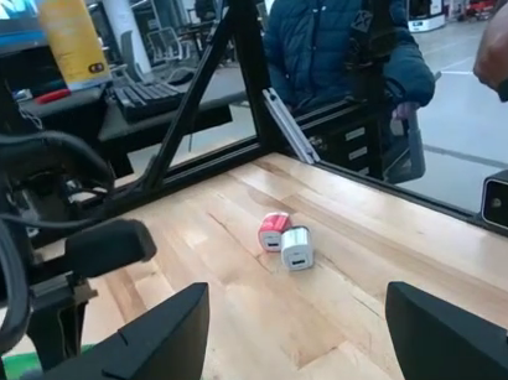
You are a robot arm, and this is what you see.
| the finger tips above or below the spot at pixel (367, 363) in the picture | Above |
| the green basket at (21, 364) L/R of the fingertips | Left |
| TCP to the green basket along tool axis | 5 inches |
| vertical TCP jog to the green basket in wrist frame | Down 5 inches |
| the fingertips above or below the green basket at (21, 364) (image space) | Above |
